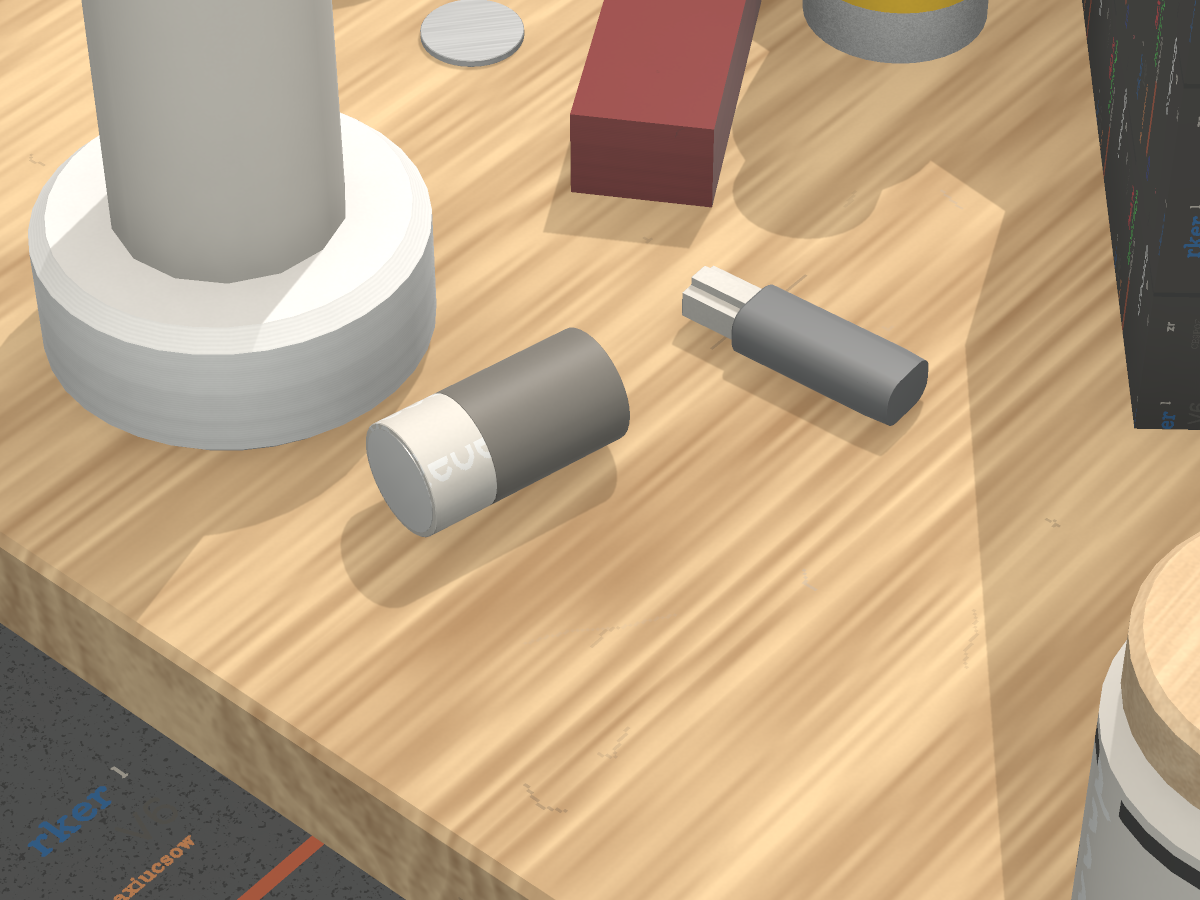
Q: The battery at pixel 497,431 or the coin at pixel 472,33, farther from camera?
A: The coin.
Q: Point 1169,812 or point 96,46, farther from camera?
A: Point 96,46.
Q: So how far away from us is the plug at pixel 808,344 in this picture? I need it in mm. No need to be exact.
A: Approximately 728 mm.
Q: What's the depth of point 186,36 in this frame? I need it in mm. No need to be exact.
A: Approximately 664 mm.
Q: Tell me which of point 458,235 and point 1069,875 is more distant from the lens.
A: Point 458,235.
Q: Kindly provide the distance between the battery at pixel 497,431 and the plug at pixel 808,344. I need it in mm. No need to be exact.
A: Approximately 77 mm.
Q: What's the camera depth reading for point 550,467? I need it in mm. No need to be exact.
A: Approximately 703 mm.
